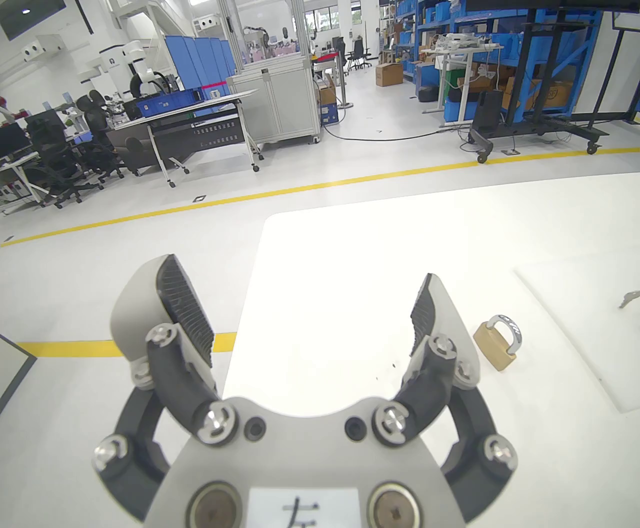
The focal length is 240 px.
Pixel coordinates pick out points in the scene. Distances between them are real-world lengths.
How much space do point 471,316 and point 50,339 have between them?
2.078 metres

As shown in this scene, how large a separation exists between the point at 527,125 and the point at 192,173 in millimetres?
3423

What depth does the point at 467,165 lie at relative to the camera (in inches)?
74.79

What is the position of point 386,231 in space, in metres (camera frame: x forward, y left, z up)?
(0.431, -0.137, 0.057)

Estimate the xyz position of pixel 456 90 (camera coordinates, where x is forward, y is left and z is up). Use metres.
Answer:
(2.420, -1.544, 1.833)

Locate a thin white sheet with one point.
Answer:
[575,325]

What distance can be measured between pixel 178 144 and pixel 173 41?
417.3 centimetres

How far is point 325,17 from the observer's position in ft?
17.033

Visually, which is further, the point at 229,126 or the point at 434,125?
the point at 434,125

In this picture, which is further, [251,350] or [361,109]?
[361,109]

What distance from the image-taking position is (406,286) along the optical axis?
13.45 inches

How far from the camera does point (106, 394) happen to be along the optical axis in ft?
3.359

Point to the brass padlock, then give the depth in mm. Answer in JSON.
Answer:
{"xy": [498, 342], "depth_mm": 239}

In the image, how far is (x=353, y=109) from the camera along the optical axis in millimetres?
3772

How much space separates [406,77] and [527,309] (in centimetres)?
645.5

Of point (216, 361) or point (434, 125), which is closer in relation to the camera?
point (216, 361)

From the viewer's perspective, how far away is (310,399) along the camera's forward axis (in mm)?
262

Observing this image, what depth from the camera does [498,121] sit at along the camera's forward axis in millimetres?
1897

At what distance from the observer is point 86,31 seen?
379.5cm
